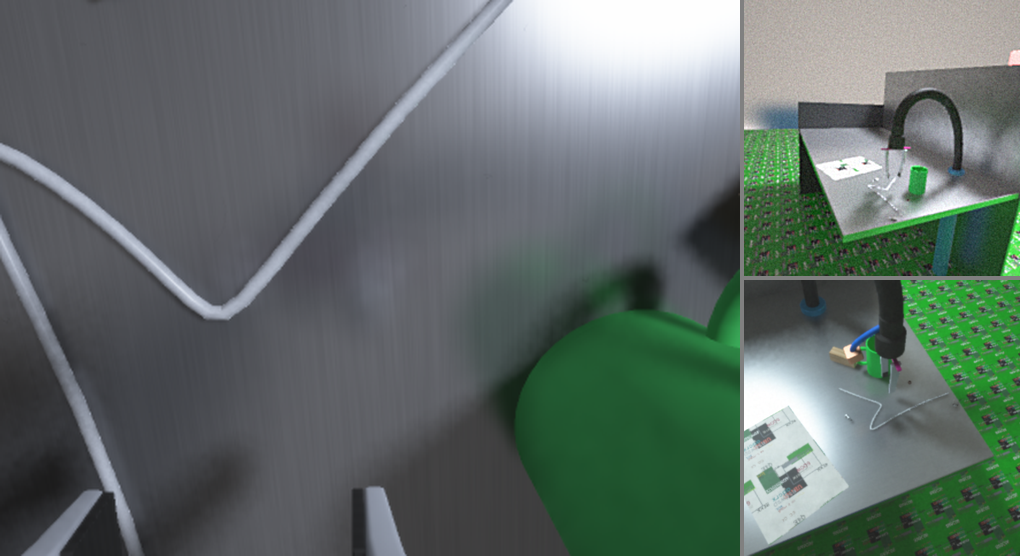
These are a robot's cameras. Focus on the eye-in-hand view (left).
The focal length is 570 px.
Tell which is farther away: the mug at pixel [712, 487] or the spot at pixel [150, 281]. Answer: the spot at pixel [150, 281]
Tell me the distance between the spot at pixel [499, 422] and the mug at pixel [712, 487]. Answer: roughly 8.6 cm
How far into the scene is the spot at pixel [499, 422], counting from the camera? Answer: roughly 18.8 cm
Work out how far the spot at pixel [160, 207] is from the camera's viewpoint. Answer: roughly 16.9 cm
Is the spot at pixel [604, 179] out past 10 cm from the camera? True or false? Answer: true
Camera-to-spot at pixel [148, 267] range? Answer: roughly 16.8 cm
